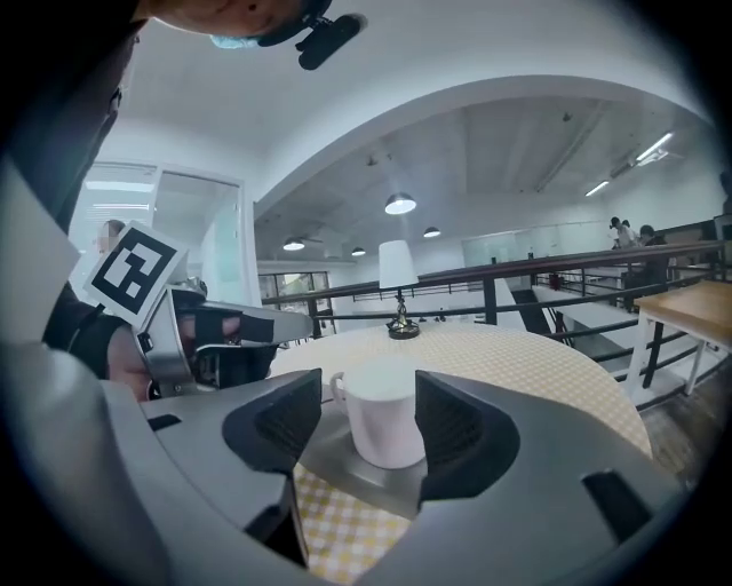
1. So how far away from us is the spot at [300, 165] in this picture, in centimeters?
128.5 centimeters
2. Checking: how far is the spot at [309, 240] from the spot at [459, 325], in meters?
4.315 meters
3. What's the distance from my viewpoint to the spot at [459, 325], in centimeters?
67.3 centimeters
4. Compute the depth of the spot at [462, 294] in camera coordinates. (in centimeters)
509.7 centimeters
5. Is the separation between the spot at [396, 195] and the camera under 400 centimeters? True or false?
True
